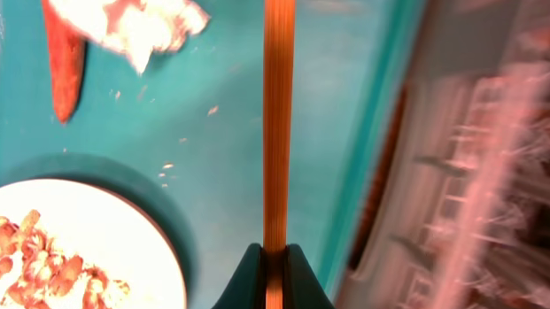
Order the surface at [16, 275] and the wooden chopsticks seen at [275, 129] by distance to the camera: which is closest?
Should be the wooden chopsticks seen at [275, 129].
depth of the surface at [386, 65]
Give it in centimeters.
That's 20.6 centimeters.
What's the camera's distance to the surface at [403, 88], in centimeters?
I'd estimate 20.2 centimeters.
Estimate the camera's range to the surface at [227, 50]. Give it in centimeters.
It's about 20.7 centimeters away.
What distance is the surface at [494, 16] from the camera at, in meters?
0.158 meters from the camera.
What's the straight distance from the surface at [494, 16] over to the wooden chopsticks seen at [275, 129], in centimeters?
Somewhere around 16.3 centimeters.
